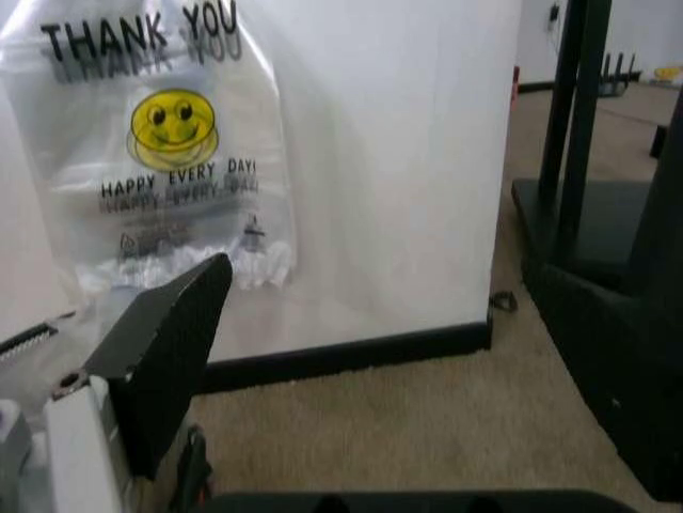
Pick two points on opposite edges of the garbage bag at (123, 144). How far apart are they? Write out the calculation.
Actual size ≈ 31.4 cm
Opposite edges: (22, 148), (281, 138)
Size in pixels = √((281 - 22)² + (148 - 138)²) = 259 px
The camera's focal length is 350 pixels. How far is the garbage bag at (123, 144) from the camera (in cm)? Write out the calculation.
Depth = focal length × actual size / size in pixels = 350 × 31.4 / 259 = 42.4 cm
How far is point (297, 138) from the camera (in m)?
0.514
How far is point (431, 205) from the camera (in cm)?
57.2
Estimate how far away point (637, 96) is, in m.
2.188
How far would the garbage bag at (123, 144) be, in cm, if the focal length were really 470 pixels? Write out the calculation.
Depth = focal length × actual size / size in pixels = 470 × 31.4 / 259 = 57.0 cm
